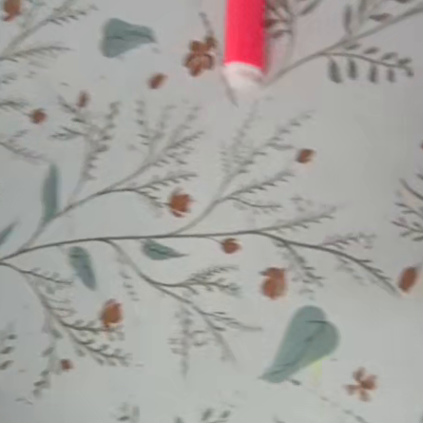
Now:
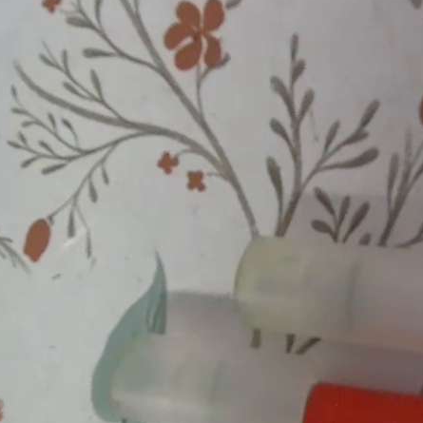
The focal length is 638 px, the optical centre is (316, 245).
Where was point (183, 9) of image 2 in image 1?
out of view
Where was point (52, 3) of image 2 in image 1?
out of view
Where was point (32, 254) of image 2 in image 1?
[404, 287]
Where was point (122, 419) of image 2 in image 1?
out of view
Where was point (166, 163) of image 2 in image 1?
out of view
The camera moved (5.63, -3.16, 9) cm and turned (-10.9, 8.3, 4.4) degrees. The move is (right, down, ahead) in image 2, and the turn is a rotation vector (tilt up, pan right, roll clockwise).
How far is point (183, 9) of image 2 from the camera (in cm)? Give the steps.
Same point in image 1: out of view, so can't triangulate
Depth by eye ≈ 12.0 cm
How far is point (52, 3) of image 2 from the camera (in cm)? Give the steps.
Same point in image 1: out of view, so can't triangulate
Depth by eye ≈ 12.8 cm
